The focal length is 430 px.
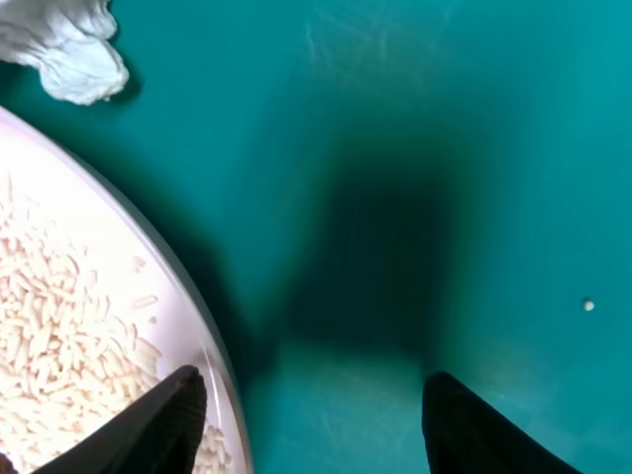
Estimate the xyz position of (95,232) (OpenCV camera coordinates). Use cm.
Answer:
(-5.2, -0.1, 10.0)

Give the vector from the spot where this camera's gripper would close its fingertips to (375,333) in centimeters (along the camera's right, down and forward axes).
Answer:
(1.5, -1.1, 0.8)

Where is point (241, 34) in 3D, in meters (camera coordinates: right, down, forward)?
(-0.016, -0.044, 0.094)

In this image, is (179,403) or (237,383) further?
(237,383)

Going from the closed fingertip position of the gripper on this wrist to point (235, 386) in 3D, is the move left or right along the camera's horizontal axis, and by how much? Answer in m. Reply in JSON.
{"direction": "left", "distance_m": 0.019}

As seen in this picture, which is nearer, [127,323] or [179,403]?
[179,403]

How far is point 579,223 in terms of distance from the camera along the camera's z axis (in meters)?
0.09

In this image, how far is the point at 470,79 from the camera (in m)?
0.09

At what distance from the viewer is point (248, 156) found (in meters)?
0.10

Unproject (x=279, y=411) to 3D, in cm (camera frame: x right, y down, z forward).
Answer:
(-0.9, 4.5, 11.1)

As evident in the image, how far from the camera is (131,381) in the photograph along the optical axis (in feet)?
0.35

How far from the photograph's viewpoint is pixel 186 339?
0.334ft

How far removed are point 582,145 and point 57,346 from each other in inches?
5.10

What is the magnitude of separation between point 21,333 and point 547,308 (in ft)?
0.41

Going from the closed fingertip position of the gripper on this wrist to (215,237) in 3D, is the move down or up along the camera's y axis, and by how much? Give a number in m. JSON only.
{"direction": "up", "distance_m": 0.034}

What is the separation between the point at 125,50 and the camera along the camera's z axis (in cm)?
9.8

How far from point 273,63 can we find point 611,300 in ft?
0.30

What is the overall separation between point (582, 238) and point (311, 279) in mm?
61

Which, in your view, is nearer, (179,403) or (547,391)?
(179,403)

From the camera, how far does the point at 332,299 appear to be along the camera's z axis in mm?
103

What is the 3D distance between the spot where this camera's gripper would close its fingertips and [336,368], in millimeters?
13

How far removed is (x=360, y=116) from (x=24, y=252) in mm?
85

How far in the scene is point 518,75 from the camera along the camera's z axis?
8.9 centimetres

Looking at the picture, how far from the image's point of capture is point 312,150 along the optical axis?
97 mm

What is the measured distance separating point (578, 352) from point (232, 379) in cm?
8.1
